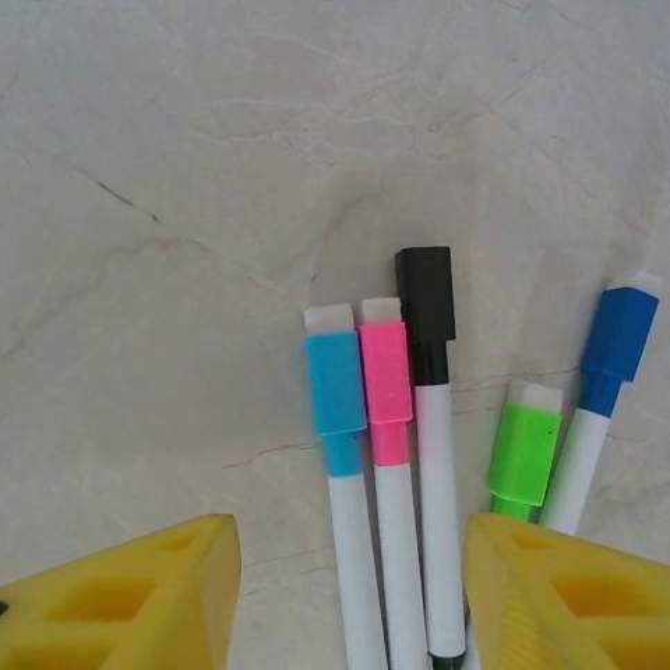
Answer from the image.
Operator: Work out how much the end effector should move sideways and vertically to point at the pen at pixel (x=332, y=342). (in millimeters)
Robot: left by 4 mm; up by 13 mm
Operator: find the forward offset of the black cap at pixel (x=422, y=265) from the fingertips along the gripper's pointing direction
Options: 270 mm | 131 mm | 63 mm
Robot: 63 mm
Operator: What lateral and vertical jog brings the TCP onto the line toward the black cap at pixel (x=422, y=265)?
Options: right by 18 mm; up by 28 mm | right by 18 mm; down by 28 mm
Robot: right by 18 mm; up by 28 mm
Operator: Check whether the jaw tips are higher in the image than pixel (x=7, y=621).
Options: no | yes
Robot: yes
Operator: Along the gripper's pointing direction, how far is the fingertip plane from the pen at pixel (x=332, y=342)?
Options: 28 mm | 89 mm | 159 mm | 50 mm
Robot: 50 mm
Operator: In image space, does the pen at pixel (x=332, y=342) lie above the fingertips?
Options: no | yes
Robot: yes
